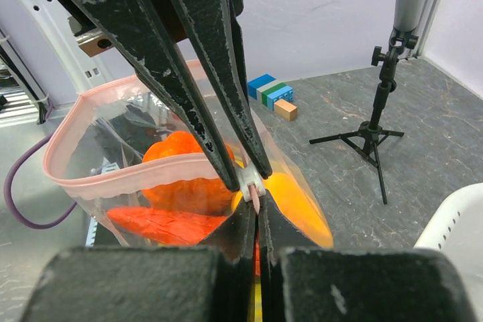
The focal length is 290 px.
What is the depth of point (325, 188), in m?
0.499
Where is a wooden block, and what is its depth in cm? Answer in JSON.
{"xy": [284, 109], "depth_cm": 62.8}
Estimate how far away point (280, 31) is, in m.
0.735
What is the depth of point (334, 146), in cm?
57.2
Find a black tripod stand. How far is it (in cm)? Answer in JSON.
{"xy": [403, 40], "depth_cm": 40.3}
